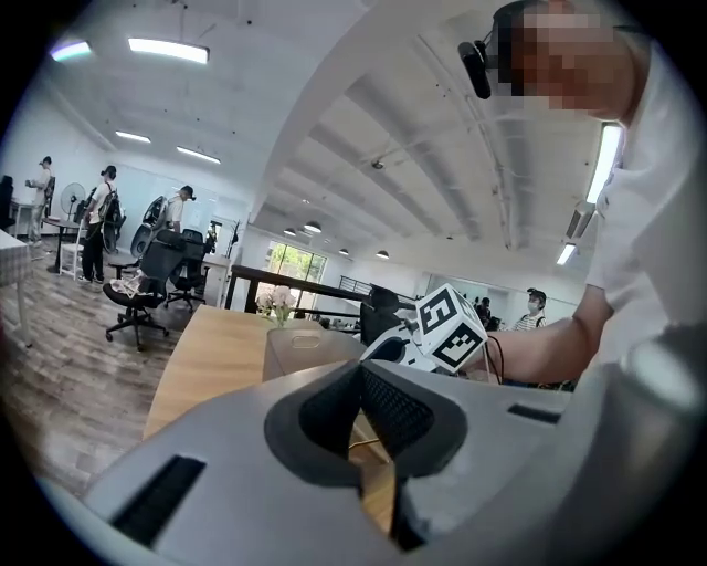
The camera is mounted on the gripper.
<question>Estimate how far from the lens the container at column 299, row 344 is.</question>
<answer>0.44 m</answer>
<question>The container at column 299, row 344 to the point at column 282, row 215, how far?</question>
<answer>6.66 m</answer>
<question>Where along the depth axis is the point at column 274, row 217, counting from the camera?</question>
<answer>5.86 m</answer>
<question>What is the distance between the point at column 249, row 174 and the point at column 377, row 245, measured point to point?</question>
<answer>4.99 m</answer>
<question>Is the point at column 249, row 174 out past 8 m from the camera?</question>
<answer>nope</answer>
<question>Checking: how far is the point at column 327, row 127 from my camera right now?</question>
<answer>2.52 m</answer>
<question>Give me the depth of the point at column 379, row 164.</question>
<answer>2.19 m</answer>
